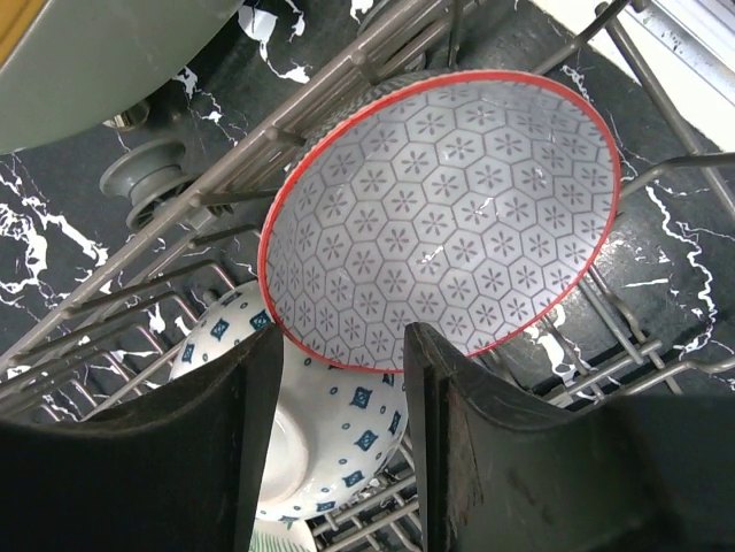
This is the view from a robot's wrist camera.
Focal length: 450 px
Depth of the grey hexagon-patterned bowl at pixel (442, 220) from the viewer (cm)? 17.8
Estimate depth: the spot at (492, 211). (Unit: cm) 17.4
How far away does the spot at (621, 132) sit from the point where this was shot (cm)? 18.7
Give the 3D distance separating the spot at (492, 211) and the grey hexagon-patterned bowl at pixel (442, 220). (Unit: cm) 1.9
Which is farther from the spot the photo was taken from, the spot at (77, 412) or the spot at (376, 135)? spot at (77, 412)
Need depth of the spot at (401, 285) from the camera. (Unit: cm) 18.2
